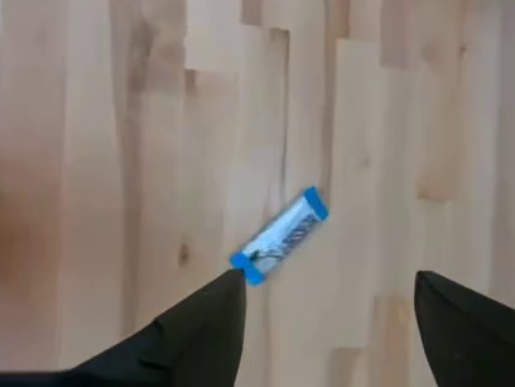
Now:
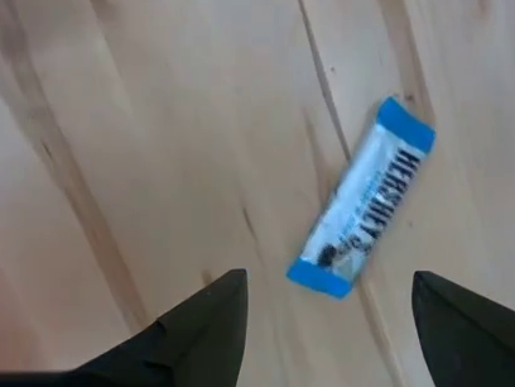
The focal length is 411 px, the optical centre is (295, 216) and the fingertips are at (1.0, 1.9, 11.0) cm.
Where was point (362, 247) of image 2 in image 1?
[276, 257]
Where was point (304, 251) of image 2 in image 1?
[245, 248]
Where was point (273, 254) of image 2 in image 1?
[226, 243]
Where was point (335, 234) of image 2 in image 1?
[264, 245]
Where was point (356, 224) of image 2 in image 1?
[277, 243]
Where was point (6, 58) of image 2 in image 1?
[128, 89]
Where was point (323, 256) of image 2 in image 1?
[254, 255]
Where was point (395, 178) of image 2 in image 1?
[303, 227]
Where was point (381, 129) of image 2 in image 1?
[304, 200]
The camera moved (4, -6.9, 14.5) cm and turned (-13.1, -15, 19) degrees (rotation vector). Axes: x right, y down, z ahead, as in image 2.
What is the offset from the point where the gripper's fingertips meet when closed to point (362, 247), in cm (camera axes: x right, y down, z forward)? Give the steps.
In image 1: (276, 257)
Lens distortion: small
Without the rotation = (276, 257) rotated by (13.1, 15, -19) degrees = (383, 149)
Shift in y = 149 − 247 = -98 px
Pixels from centre = 149 − 216 = -67 px
Depth = (focal length × move down − pixels from centre × move ahead) ÷ shift = (411 × (-6.9) − (-67) × 14.5) ÷ (-98) = (-2835.9 − (-971.5)) ÷ (-98) = -1864.4 ÷ (-98) = 19.0 cm
Right of the camera = (x − centre x) × depth ÷ focal length = (362 − 295) × 19.0 ÷ 411 = 3.1 cm
Down from the camera = (y − centre y) × depth ÷ focal length = (247 − 216) × 19.0 ÷ 411 = 1.4 cm
Offset = (right, down, depth) − fingertips = (3.1, 1.4, 19.0) − (1.0, 1.9, 11.0) = (2.1, -0.5, 8.0) cm
Between the fingers? no
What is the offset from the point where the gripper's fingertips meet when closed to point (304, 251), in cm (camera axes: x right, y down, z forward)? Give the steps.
In image 1: (245, 248)
Lens distortion: small
Without the rotation = (245, 248) rotated by (13.1, 15, -19) degrees = (349, 151)
Shift in y = 151 − 251 = -100 px
Pixels from centre = 151 − 216 = -65 px
Depth = (focal length × move down − pixels from centre × move ahead) ÷ shift = (411 × (-6.9) − (-65) × 14.5) ÷ (-100) = (-2835.9 − (-942.5)) ÷ (-100) = -1893.4 ÷ (-100) = 18.9 cm
Right of the camera = (x − centre x) × depth ÷ focal length = (304 − 295) × 18.9 ÷ 411 = 0.4 cm
Down from the camera = (y − centre y) × depth ÷ focal length = (251 − 216) × 18.9 ÷ 411 = 1.6 cm
Offset = (right, down, depth) − fingertips = (0.4, 1.6, 18.9) − (1.0, 1.9, 11.0) = (-0.6, -0.3, 7.9) cm
Between the fingers? no
